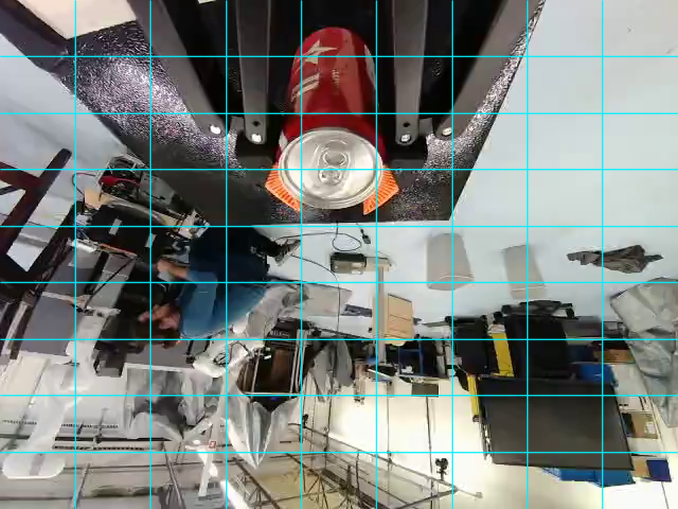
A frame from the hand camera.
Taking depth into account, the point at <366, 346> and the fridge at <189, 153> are 766 centimeters apart.
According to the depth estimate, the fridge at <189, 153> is 35 centimeters from the camera.
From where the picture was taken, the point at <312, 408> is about 763 centimeters away.
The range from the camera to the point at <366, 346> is 726 centimeters.
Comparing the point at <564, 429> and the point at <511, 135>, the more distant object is the point at <564, 429>.
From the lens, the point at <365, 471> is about 623 centimeters away.
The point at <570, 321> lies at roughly 336 centimeters from the camera.
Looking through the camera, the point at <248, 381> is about 438 centimeters away.
